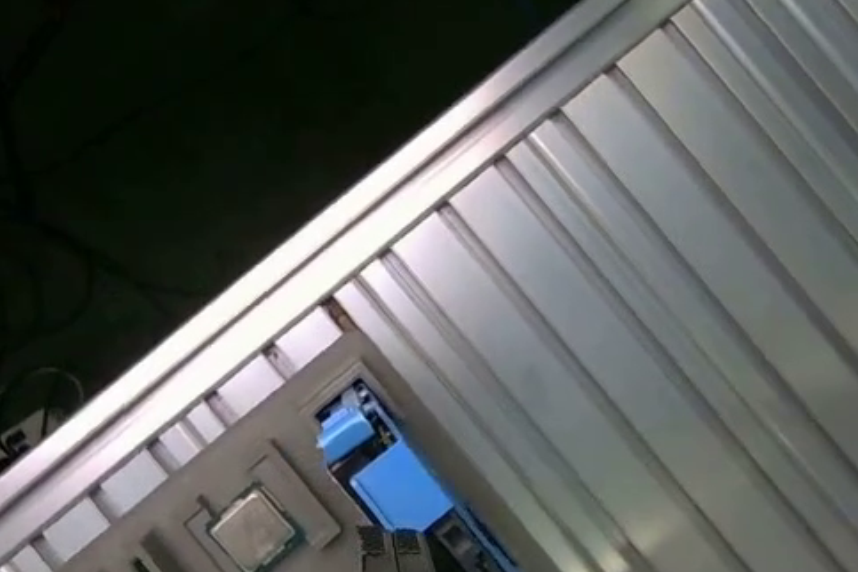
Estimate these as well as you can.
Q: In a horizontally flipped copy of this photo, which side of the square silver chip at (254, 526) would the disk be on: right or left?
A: left
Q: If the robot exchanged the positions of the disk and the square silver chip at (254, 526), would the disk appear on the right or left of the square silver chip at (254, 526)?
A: left
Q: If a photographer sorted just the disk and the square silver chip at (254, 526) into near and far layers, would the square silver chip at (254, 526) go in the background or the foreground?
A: the background
